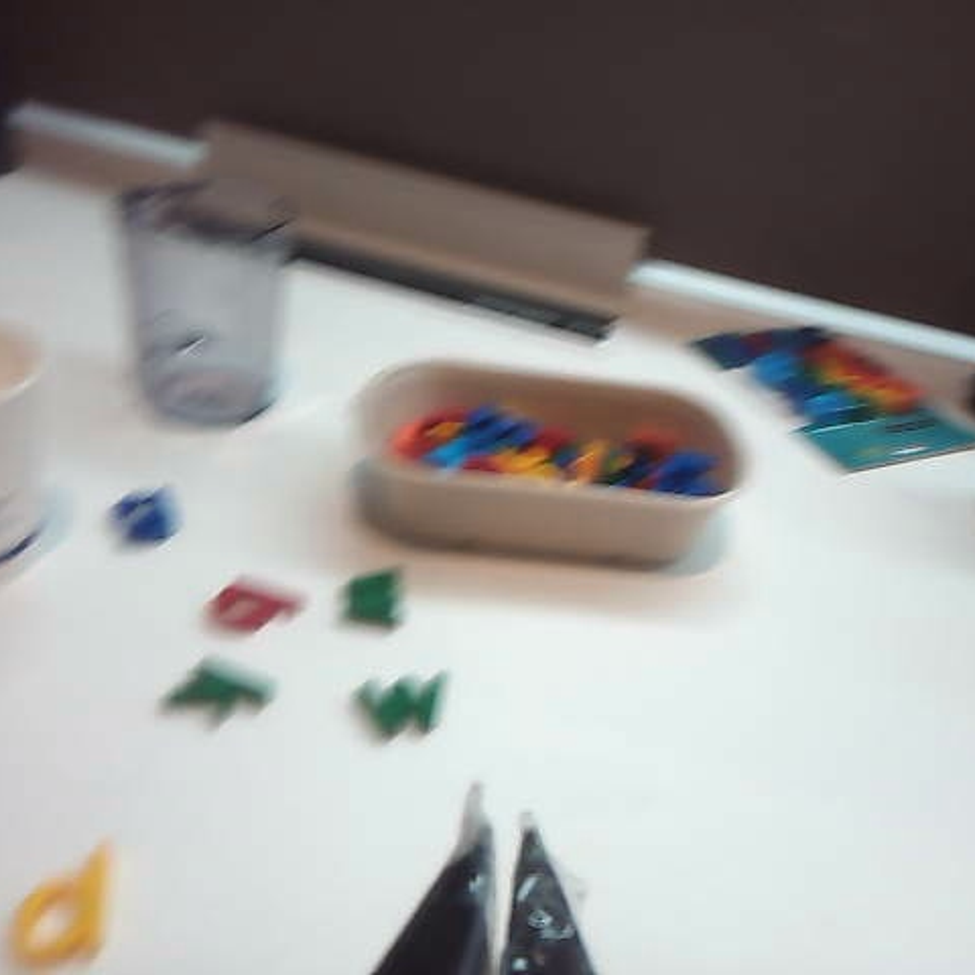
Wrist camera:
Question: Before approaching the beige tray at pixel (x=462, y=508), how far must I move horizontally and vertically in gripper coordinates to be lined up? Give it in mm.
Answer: left by 53 / down by 141

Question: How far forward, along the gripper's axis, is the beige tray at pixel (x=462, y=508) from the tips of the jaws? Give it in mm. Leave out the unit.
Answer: 279

